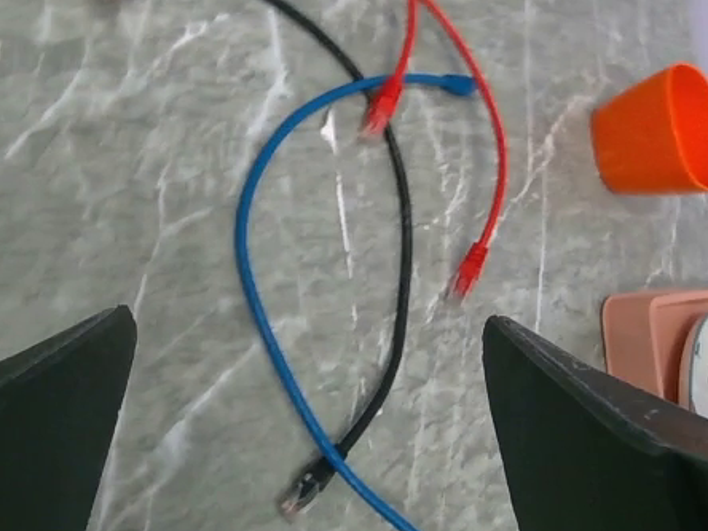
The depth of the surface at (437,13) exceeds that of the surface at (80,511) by 31.6 centimeters.
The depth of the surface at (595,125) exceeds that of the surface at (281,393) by 24.9 centimeters.
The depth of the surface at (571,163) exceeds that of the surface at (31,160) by 28.3 centimeters.
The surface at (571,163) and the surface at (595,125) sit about 5.8 centimeters from each other.
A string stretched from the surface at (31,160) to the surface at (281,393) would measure 15.8 centimeters.
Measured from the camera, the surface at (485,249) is 41.9 centimeters away.
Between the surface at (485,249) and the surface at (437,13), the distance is 17.0 centimeters.
